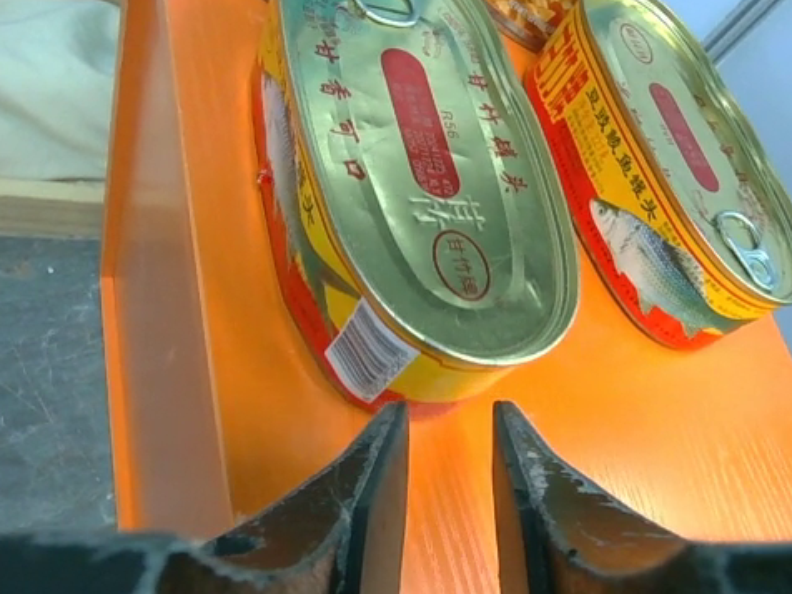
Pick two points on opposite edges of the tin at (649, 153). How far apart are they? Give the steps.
Actual size: about 12.8 cm
Edges: (574, 11), (741, 325)
Apparent size = sqrt((741 - 574)^2 + (325 - 11)^2) = 356 px
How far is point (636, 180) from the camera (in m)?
0.22
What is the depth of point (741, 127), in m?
0.25
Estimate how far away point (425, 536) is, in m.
0.16
